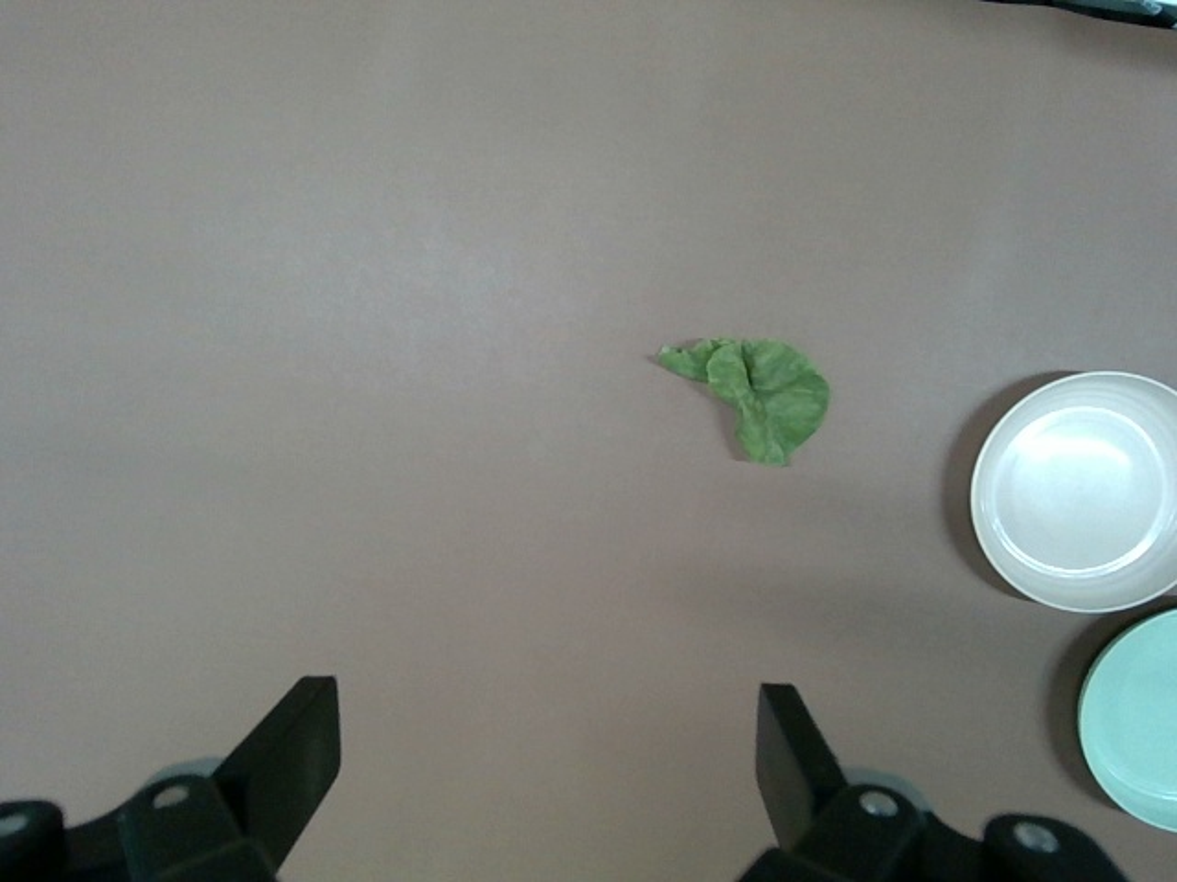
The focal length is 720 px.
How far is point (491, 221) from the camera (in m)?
0.607
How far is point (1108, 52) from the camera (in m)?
0.568
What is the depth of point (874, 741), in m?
0.627
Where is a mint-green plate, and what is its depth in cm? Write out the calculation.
Position in the image: (1130, 689)
Endpoints: (1127, 631), (1127, 811)
Apparent size = 811 − 631 = 180 px
Actual size ≈ 15.3 cm
Depth = focal length × actual size / apparent size = 720 × 15.3 / 180 = 61.2 cm
